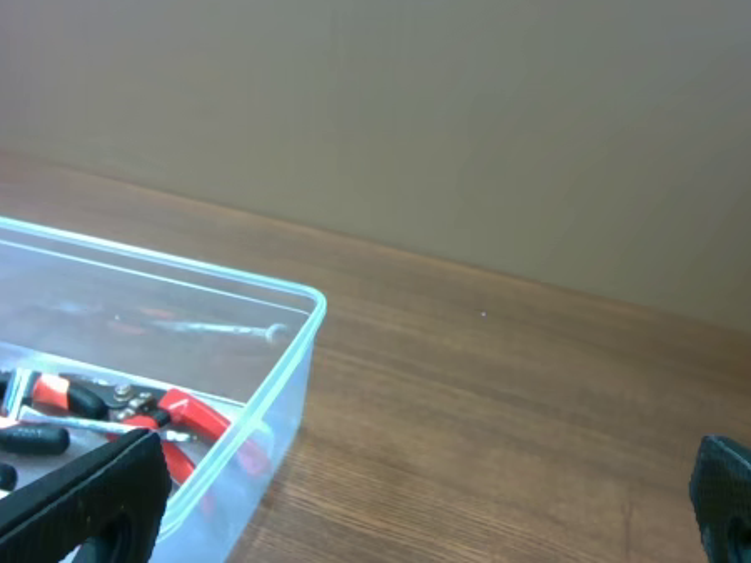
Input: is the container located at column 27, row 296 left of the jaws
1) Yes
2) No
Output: 1) Yes
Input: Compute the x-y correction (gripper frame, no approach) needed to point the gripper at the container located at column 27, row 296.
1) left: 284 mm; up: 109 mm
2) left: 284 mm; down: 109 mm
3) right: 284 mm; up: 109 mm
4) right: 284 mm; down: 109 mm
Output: 2) left: 284 mm; down: 109 mm
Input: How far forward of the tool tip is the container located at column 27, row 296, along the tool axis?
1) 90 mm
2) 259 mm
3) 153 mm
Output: 2) 259 mm
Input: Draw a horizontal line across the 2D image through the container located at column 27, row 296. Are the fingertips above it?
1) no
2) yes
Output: 1) no
